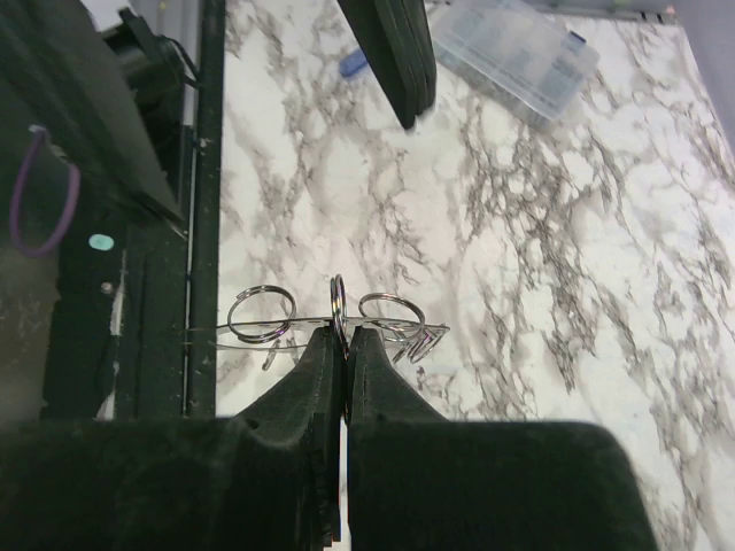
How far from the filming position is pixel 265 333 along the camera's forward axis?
0.464 meters

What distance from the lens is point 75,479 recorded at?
31 millimetres

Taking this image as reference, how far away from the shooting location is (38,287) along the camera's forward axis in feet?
1.449

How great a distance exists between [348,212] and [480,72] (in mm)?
262

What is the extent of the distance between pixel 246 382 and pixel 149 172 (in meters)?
0.387

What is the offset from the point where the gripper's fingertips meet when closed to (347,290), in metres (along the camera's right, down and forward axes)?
(-0.020, -0.006, 0.343)

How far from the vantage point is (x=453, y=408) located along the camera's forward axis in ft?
1.548

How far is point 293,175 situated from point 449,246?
7.89 inches

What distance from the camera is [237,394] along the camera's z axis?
44.3 cm

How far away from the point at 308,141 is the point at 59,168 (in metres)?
0.272

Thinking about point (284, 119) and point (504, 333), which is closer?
point (504, 333)

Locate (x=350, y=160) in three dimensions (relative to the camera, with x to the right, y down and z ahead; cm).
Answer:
(-2.4, -14.3, 54.2)

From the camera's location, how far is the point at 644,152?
2.036 ft

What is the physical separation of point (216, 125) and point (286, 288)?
0.220 meters

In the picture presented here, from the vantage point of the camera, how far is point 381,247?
0.514 meters

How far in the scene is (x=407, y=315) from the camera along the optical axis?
0.496m

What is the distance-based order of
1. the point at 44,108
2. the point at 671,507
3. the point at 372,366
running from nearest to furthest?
the point at 44,108
the point at 372,366
the point at 671,507

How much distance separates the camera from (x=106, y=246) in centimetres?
46.3

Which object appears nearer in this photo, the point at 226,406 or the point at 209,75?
the point at 226,406

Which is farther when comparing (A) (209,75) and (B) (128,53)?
(A) (209,75)

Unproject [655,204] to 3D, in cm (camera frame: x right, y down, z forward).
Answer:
(37.9, -9.9, 59.5)

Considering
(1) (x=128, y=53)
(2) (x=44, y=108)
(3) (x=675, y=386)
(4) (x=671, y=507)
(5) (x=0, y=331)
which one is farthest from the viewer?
(3) (x=675, y=386)

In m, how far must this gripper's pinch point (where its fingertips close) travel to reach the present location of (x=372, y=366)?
0.046

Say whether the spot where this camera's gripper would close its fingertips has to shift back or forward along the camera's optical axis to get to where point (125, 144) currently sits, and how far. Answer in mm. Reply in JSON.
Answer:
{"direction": "back", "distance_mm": 64}

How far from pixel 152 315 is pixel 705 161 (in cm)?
75.0

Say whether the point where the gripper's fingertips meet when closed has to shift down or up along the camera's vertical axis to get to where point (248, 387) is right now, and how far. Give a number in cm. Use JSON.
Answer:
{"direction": "down", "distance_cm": 8.9}

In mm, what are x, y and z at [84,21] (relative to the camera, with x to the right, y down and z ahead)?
(-60, -54, 93)
